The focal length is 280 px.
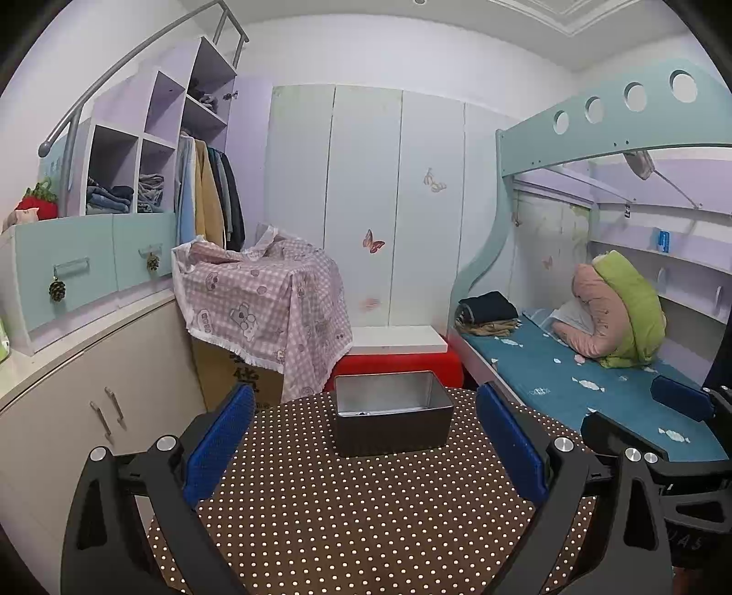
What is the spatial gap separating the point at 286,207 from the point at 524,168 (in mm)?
1342

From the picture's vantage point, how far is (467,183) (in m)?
1.517

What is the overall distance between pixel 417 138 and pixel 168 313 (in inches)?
60.45

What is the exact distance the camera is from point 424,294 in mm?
1693

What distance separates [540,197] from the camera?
1543 millimetres

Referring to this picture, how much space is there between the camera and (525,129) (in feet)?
3.668

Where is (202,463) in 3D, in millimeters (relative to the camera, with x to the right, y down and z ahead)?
(-50, 48, 66)

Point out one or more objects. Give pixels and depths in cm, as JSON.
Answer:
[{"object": "round table", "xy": [366, 517], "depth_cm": 22.9}, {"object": "pink checked cloth", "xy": [266, 293], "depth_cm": 83.6}, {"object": "rectangular tin box", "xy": [394, 414], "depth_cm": 30.6}]

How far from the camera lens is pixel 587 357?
114.4 centimetres

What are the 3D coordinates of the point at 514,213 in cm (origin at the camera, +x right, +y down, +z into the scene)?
(93.9, -59.5, 157.4)

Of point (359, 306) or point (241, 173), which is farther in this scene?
point (359, 306)

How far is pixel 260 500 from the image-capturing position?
0.773ft

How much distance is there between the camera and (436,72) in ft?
4.261

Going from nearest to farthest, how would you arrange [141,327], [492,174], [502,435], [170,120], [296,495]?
[502,435], [296,495], [141,327], [170,120], [492,174]

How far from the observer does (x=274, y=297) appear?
835 millimetres

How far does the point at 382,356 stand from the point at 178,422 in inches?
38.78

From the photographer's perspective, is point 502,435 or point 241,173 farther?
point 241,173

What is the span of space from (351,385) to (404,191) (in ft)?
4.542
